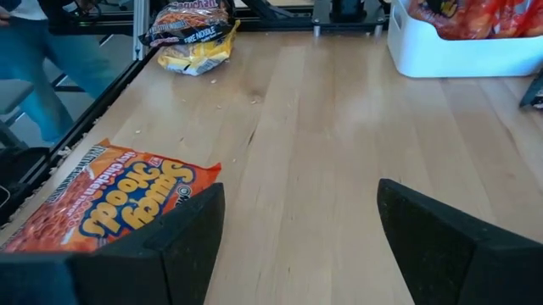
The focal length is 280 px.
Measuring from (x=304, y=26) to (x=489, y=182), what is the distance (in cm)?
38.6

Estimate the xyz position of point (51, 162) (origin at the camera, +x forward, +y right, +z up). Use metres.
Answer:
(0.335, -0.270, -0.014)

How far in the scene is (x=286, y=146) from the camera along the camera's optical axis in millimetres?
319

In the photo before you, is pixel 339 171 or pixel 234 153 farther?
pixel 234 153

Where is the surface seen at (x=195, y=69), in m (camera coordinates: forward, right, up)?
(0.421, -0.115, 0.126)

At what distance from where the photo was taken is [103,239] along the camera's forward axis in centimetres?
17.7

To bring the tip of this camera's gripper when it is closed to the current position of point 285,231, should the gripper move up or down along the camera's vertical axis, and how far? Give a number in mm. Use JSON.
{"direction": "down", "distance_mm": 54}

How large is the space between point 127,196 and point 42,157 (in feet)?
0.737

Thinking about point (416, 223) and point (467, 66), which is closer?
point (416, 223)

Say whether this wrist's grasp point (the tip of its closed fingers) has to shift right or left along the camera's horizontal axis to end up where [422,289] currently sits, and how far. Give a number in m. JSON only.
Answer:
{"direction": "right", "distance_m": 0.033}

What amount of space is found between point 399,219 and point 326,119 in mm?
264

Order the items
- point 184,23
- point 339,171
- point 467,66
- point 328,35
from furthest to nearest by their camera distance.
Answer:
point 328,35
point 184,23
point 467,66
point 339,171

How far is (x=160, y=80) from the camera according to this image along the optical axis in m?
0.445

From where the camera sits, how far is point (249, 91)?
0.399 meters

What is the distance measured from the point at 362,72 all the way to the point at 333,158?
17.5 cm

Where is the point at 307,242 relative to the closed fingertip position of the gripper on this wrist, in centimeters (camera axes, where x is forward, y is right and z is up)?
(13.0, 2.2, -6.1)

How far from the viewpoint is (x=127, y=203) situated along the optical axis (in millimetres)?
196

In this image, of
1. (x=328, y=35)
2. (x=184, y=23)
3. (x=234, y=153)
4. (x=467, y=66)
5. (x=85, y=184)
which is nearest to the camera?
(x=85, y=184)

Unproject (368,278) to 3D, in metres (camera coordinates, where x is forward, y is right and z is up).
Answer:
(0.215, 0.077, -0.100)

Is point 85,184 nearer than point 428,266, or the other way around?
point 428,266

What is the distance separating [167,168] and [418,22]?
1.071 feet

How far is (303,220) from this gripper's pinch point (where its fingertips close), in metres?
0.153

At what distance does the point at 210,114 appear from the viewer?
1.218 ft

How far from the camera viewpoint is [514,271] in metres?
0.051

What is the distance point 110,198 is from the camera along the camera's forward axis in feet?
0.640

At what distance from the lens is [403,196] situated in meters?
0.087
